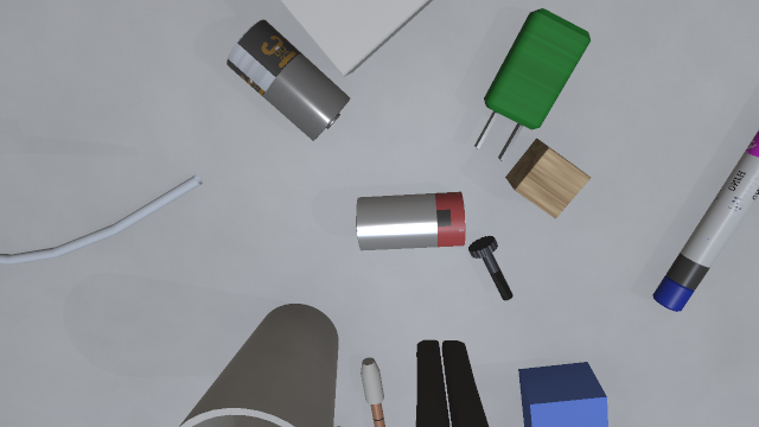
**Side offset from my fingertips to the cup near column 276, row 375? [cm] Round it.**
6 centimeters to the left.

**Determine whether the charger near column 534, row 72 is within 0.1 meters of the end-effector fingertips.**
No.

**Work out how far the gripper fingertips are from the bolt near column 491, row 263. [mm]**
140 millimeters.

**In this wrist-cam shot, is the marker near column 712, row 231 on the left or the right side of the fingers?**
Right.

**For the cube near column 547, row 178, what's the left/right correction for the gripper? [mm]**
56 millimeters to the right.

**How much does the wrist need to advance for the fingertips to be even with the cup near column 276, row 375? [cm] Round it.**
7 centimeters.

